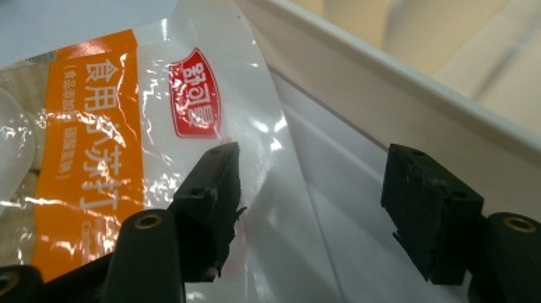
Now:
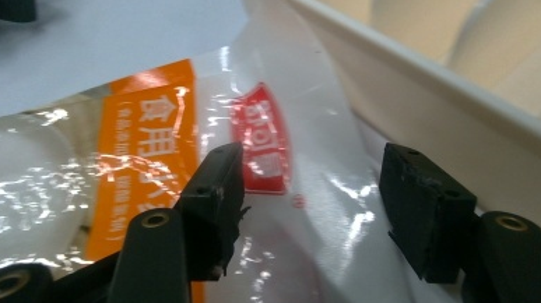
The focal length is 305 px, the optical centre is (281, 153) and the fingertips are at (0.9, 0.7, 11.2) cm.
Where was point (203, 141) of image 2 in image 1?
[144, 97]
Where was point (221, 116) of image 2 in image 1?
[161, 77]
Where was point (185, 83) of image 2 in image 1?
[127, 49]
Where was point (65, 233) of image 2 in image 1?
[15, 176]
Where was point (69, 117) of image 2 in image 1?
[16, 80]
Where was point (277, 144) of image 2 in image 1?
[210, 98]
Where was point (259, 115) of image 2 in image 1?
[194, 76]
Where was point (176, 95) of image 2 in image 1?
[119, 60]
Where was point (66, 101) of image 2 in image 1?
[13, 66]
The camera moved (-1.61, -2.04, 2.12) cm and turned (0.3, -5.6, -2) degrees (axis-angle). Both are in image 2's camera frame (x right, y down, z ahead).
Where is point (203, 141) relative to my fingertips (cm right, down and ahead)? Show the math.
Match in image 1: (144, 97)
Lens distortion: small
Corrected for the turn = (144, 97) rotated by (-0.3, 5.6, 2) degrees = (180, 97)
Shift in y = 97 - 141 = -44 px
Pixels from centre = 97 - 153 = -56 px
Depth = (focal length · move down - pixels from centre · move ahead) / shift = (305 · (-2.04) - (-56) · 2.12) / (-44) = (-622.2 - (-118.72)) / (-44) = -503.48 / (-44) = 11.4 cm
Right of the camera = (x - centre x) · depth / focal length = (203 - 281) · 11.4 / 305 = -2.9 cm
Down from the camera = (y - centre y) · depth / focal length = (141 - 153) · 11.4 / 305 = -0.4 cm
From the fingertips = (right, down, depth) - fingertips = (-2.9, -0.4, 11.4) - (0.9, 0.7, 11.2) = (-3.8, -1.1, 0.2) cm
Between the fingers? maybe
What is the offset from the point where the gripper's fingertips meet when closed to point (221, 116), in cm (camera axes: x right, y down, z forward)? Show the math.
Match in image 1: (161, 77)
Lens distortion: small
Corrected for the turn = (161, 77) rotated by (-0.3, 5.6, 2) degrees = (197, 78)
Shift in y = 78 - 116 = -38 px
Pixels from centre = 78 - 153 = -75 px
Depth = (focal length · move down - pixels from centre · move ahead) / shift = (305 · (-2.04) - (-75) · 2.12) / (-38) = (-622.2 - (-159)) / (-38) = -463.2 / (-38) = 12.2 cm
Right of the camera = (x - centre x) · depth / focal length = (221 - 281) · 12.2 / 305 = -2.4 cm
Down from the camera = (y - centre y) · depth / focal length = (116 - 153) · 12.2 / 305 = -1.5 cm
From the fingertips = (right, down, depth) - fingertips = (-2.4, -1.5, 12.2) - (0.9, 0.7, 11.2) = (-3.3, -2.2, 1.0) cm
Between the fingers? no
